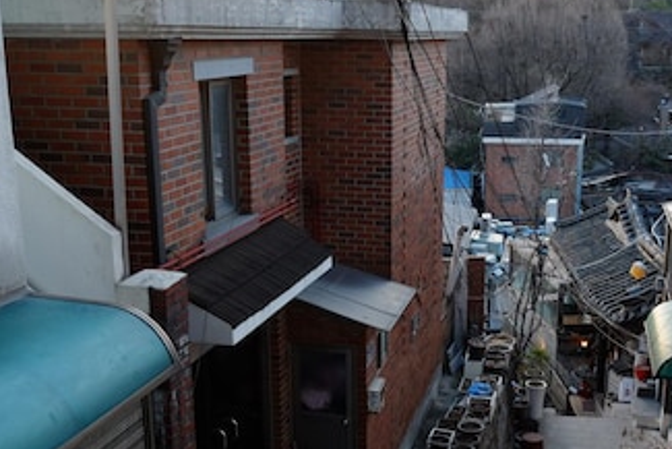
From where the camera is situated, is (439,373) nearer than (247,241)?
No

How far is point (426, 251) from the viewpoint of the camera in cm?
1294

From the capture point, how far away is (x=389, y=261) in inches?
410

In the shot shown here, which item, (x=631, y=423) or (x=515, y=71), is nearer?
(x=631, y=423)

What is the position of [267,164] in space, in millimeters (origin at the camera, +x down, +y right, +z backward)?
(-618, -694, -8950)

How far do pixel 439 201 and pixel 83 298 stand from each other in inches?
367

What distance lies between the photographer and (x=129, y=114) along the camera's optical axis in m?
6.50

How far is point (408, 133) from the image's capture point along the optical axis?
11057mm

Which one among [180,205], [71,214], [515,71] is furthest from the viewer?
[515,71]

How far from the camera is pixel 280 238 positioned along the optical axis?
872cm

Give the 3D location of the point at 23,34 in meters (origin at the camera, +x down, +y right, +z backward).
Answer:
(-1.35, -2.21, -6.36)

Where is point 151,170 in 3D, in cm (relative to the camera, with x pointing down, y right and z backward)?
(-40, -137, -657)

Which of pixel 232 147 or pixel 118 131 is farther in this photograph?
pixel 232 147

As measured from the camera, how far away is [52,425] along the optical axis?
3938mm

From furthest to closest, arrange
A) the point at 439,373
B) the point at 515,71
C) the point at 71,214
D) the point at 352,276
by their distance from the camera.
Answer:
the point at 515,71 → the point at 439,373 → the point at 352,276 → the point at 71,214

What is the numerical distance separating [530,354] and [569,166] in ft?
65.8

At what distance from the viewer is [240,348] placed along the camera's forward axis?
974 cm

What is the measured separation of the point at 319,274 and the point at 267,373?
73.3 inches

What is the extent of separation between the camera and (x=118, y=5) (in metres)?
6.03

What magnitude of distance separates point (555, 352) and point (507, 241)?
23.0ft

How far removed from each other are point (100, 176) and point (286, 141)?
11.9 feet

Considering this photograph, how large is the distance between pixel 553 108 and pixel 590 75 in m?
9.32

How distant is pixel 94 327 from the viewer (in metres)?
4.76
